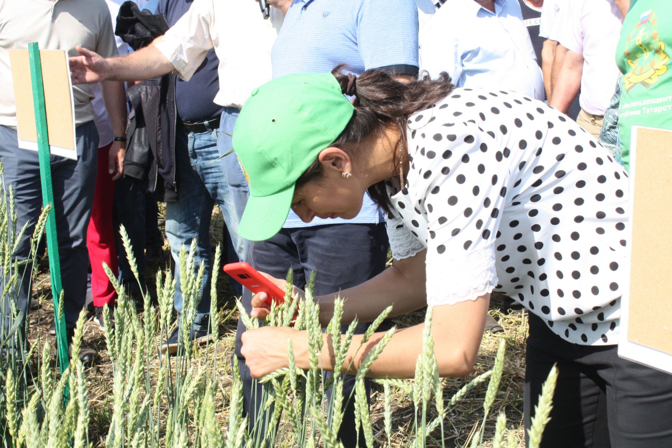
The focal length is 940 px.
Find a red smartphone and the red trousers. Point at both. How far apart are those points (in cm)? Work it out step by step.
Red smartphone: at (254, 281), depth ≈ 158.0 cm
Red trousers: at (102, 233), depth ≈ 339.9 cm
Gap in the image plane ≈ 71.5 cm
Depth gap = 339.9 - 158.0 = 181.9 cm
Distance = √(gap in the image plane² + depth gap²) = √(71.5² + 181.9²) = 195.4 cm
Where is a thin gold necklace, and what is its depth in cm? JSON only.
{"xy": [401, 162], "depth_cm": 152.1}
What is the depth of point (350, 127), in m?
1.481
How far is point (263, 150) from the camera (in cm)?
144.5
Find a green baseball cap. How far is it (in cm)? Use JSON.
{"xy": [285, 143], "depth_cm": 143.7}
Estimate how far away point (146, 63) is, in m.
2.593
